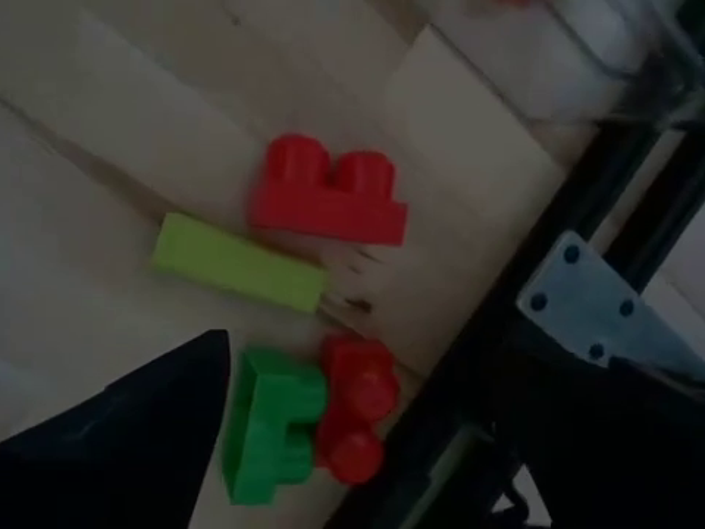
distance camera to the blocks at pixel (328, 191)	19.4 cm
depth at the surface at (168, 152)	19.7 cm
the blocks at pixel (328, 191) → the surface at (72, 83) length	10.9 cm
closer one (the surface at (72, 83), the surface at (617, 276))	The surface at (72, 83)
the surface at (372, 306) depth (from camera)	24.6 cm
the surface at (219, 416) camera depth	9.7 cm
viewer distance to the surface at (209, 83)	19.7 cm
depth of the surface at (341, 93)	21.8 cm
